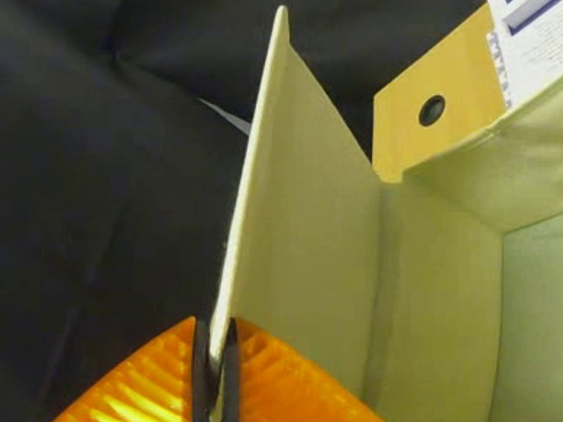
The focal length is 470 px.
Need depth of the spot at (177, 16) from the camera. Approximately 34.3 inches.
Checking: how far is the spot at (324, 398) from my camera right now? Approximately 4.2 inches.
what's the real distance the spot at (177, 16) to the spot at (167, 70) Approximately 6.8 inches.
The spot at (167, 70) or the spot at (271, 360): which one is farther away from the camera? The spot at (167, 70).
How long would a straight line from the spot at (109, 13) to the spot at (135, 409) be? Approximately 39.7 inches.
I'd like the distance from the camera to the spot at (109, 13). Approximately 34.8 inches.
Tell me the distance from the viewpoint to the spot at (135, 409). Approximately 3.8 inches.
